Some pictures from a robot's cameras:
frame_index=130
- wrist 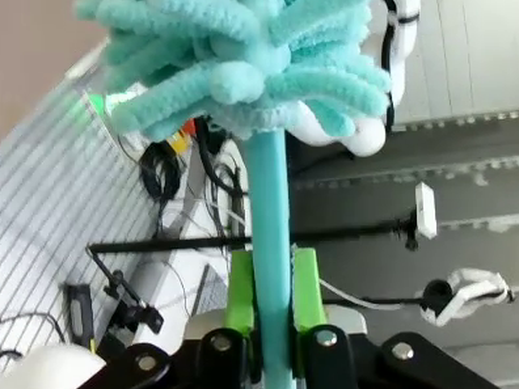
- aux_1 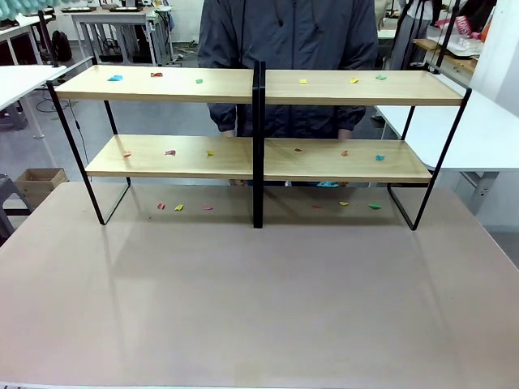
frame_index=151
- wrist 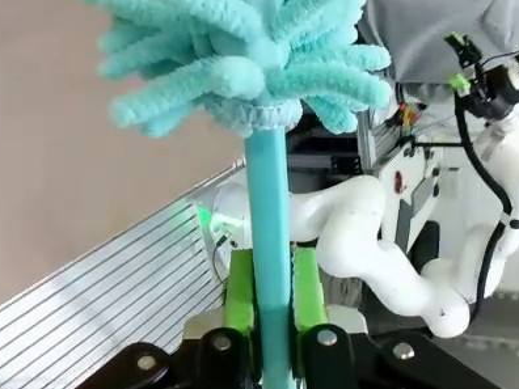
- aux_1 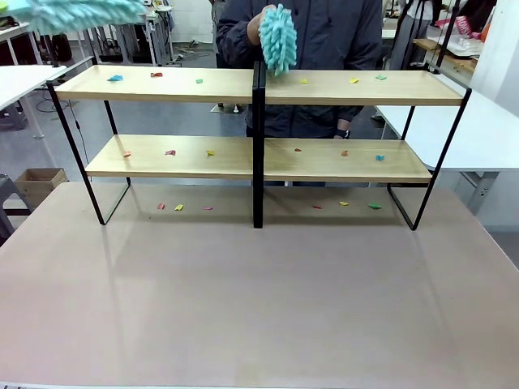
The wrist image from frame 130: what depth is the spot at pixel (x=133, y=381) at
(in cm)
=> approximately 9.8 cm
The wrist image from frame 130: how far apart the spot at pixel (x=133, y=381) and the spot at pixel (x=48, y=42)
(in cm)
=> approximately 76.2 cm
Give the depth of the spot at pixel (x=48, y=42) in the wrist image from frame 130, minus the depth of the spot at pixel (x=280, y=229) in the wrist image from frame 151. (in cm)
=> 60.1 cm
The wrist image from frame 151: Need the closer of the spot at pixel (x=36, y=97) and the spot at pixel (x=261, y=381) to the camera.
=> the spot at pixel (x=261, y=381)
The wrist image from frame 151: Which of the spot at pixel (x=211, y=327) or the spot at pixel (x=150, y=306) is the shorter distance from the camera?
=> the spot at pixel (x=211, y=327)
